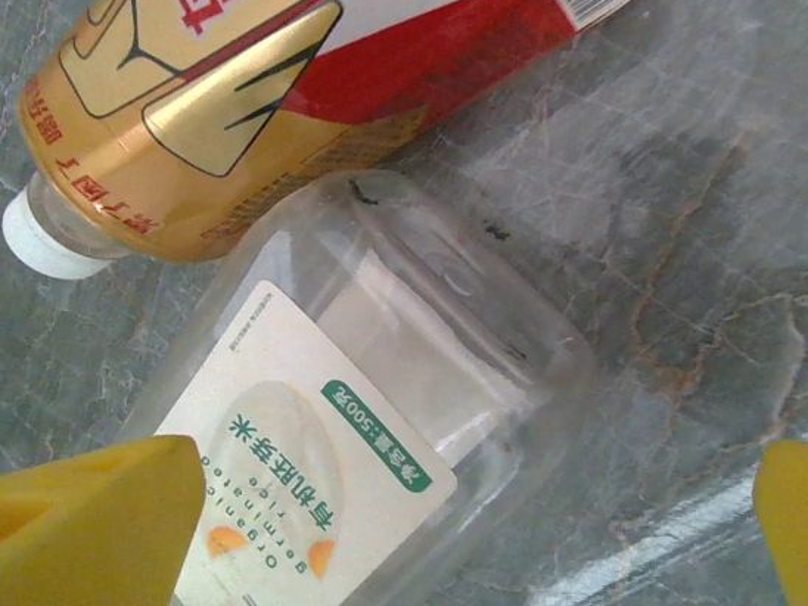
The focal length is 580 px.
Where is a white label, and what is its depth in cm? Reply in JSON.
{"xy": [322, 479], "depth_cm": 12.7}
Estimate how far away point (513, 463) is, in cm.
11.5
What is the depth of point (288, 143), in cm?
12.1
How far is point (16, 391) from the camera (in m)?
0.235
